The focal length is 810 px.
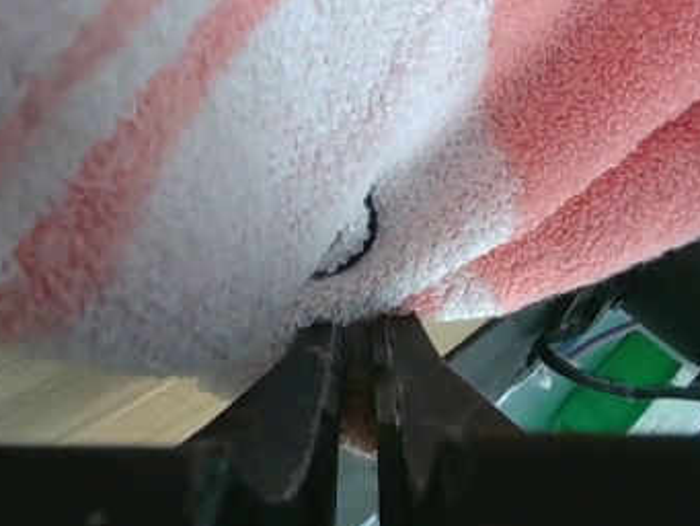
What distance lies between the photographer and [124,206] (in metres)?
0.084

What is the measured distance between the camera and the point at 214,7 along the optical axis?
78mm

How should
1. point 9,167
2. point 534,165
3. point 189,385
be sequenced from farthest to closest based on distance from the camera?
point 189,385, point 534,165, point 9,167

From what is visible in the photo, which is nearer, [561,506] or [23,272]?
[561,506]

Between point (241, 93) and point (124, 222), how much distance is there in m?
0.019

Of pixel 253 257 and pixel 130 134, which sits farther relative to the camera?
pixel 253 257

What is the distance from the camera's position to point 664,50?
0.128 meters

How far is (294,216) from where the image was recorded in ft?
0.341

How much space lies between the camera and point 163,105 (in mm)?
81

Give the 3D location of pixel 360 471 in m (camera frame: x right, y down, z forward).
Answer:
(0.004, 0.079, 0.316)

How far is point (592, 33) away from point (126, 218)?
81mm

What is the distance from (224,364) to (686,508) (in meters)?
0.088

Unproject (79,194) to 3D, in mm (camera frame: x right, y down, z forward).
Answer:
(-27, -7, 80)

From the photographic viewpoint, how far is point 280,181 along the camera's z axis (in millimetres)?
99

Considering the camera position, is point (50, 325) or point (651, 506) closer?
point (651, 506)

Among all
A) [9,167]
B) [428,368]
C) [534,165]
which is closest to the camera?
[9,167]

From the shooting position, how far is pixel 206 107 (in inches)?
3.33

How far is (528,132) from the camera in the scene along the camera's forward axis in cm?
12.6

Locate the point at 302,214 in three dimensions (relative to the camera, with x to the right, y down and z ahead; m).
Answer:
(-0.006, -0.006, 0.105)

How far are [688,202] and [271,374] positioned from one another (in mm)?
83

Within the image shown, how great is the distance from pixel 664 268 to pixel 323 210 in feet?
1.201

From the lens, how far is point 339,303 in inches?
4.80
